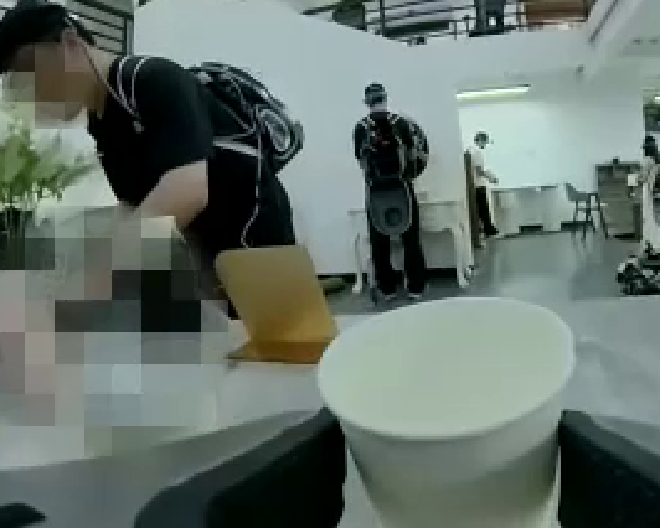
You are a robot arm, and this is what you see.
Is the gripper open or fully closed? The gripper is open, with its jaws apart on either side of a cup.
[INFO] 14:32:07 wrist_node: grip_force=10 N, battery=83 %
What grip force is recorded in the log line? 10 N
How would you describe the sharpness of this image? Somewhat soft and blurry
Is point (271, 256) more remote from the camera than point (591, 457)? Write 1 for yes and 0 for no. 1
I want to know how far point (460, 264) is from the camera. Approximately 300 cm.
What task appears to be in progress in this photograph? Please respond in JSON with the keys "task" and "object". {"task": "grasping or handling a cup", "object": "white cup"}
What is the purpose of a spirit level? A spirit level is used to check whether a surface is perfectly horizontal or vertical.
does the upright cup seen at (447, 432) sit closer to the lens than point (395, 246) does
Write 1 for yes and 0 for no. 1
